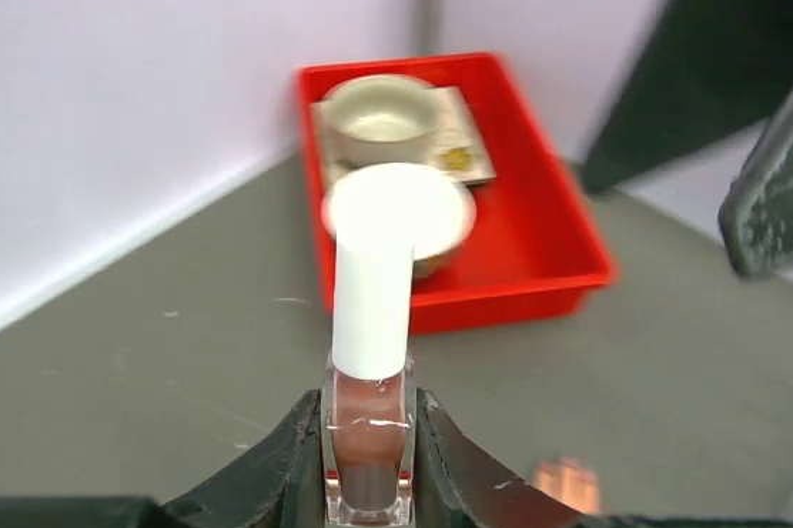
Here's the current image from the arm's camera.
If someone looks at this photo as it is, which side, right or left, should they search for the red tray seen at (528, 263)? Right.
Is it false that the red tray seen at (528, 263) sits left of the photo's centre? Yes.
